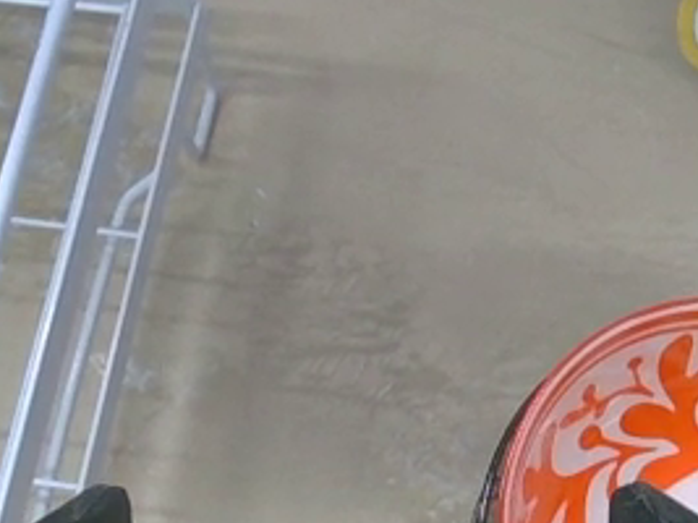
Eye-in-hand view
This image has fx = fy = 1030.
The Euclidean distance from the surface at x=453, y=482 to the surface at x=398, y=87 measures 6 in.
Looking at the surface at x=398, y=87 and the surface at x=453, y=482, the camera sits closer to the surface at x=453, y=482.
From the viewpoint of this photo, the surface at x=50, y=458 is 14 in away.
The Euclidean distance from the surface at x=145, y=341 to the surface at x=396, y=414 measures 4 in.
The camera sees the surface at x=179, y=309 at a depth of 15 in.
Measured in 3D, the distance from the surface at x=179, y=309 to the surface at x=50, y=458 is 3 in.
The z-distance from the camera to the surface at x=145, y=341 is 15 in.
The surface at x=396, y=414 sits 14 in from the camera.
